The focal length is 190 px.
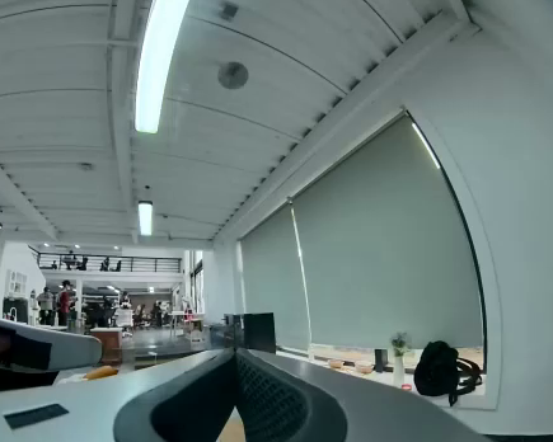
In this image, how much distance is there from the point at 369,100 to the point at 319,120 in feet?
1.837

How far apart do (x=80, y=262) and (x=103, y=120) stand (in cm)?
504.1

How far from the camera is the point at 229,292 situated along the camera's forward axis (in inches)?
145.82

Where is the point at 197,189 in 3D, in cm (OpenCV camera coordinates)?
(-115.2, -49.5, 272.9)

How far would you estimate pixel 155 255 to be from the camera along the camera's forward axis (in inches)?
179.97

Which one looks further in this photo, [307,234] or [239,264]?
[239,264]

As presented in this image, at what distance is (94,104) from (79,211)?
7.421 ft

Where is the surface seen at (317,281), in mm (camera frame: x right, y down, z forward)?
(488, 685, 2172)

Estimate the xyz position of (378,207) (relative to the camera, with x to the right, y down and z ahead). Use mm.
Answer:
(926, -141, 1731)

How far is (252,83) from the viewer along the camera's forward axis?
1.526m

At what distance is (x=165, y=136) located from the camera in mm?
1770

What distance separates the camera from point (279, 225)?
2948 millimetres

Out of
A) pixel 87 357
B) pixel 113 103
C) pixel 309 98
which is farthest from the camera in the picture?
pixel 309 98

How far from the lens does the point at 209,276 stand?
14.575 feet

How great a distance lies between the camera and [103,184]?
2.022 m

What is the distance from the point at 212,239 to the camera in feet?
15.078

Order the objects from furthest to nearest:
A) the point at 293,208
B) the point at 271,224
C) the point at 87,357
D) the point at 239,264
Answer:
the point at 239,264, the point at 271,224, the point at 293,208, the point at 87,357

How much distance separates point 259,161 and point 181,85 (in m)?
1.306

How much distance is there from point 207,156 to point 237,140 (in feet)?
1.346

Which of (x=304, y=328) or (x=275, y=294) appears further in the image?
(x=275, y=294)

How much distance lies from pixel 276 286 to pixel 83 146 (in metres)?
3.081

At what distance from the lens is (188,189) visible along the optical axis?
8.810 ft

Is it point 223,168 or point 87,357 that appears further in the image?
point 223,168
